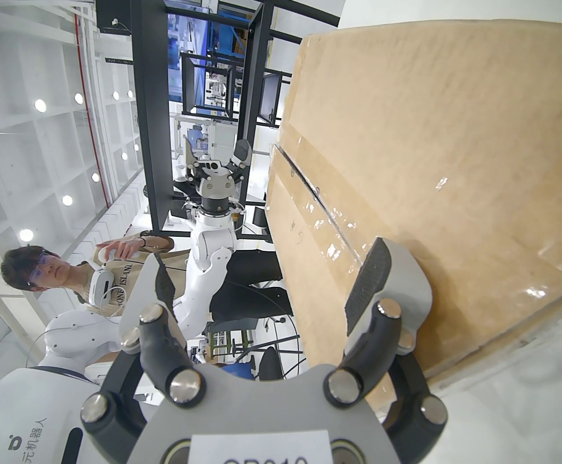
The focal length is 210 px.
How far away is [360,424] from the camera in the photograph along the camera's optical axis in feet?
0.179

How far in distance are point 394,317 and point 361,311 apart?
0.046ft

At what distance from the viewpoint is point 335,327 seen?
141 mm

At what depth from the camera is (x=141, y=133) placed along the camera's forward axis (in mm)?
635

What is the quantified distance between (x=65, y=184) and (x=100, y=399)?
6.037 meters

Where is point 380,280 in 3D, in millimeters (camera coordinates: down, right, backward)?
(20, 40, -79)

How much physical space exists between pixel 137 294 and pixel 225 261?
1.384ft

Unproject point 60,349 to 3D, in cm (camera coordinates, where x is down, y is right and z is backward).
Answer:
(25.3, -44.5, -41.6)

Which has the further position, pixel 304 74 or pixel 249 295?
pixel 249 295

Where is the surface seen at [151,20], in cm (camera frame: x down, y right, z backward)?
(-59.5, -34.7, -55.8)

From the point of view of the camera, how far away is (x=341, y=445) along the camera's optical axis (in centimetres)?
5.2

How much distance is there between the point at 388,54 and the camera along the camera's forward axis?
106mm

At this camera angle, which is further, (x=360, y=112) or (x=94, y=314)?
(x=94, y=314)

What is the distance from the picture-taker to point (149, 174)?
0.701 meters

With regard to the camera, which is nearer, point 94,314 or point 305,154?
point 305,154

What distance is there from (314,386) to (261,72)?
0.726m

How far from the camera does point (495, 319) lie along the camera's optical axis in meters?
0.063

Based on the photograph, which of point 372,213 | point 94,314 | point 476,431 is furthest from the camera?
point 94,314

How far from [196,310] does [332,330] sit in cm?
50.9

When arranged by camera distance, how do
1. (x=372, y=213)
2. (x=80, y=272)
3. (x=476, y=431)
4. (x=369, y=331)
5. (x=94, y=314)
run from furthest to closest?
(x=80, y=272) > (x=94, y=314) > (x=476, y=431) > (x=372, y=213) > (x=369, y=331)

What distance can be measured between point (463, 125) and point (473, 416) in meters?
0.285

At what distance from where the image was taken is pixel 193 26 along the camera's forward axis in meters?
2.492

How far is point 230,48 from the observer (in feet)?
8.867
